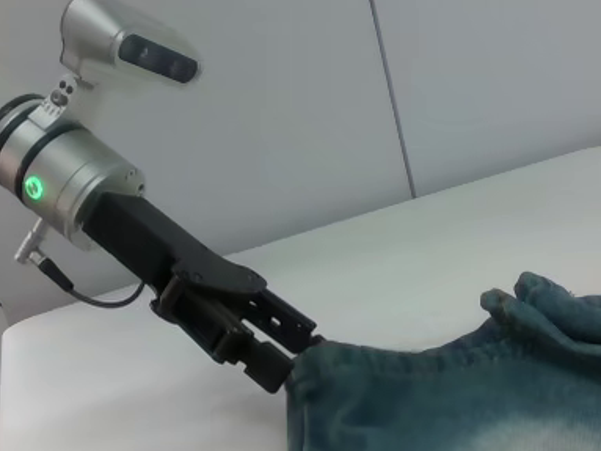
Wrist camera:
Report the depth value at the spot at pixel (378,280). Measure in cm. 69.1 cm
distance from camera to the spot at pixel (551,236)? Measure in cm. 69.8 cm
Depth estimate for the shorts at (543,437), please. Measure in cm. 41.5 cm
What depth would a depth sensor at the camera report for the spot at pixel (151,351)? Measure in cm. 66.0 cm
Judging from the image, how far is the spot at pixel (151,351) from the shorts at (543,437)? Measure in cm. 32.1 cm
